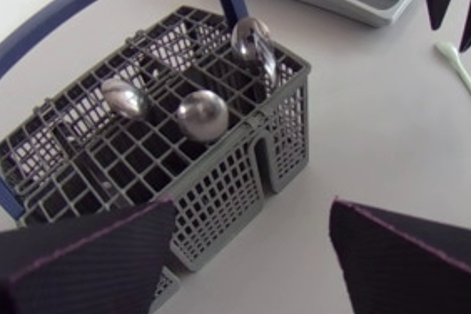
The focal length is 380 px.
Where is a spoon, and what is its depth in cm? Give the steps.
Position in the image: (204, 109)
Endpoints: (176, 116), (227, 116)
Size in pixels = 227 − 176 = 51 px
Physical size ≈ 2.8 cm
Distance from the camera = focal length × physical size ÷ size in pixels = 380 × 2.8 ÷ 51 = 20.9 cm
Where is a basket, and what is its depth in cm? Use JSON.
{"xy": [86, 161], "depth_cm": 23.3}
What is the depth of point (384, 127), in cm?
36.2
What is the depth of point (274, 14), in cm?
51.2
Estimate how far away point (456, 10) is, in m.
0.474
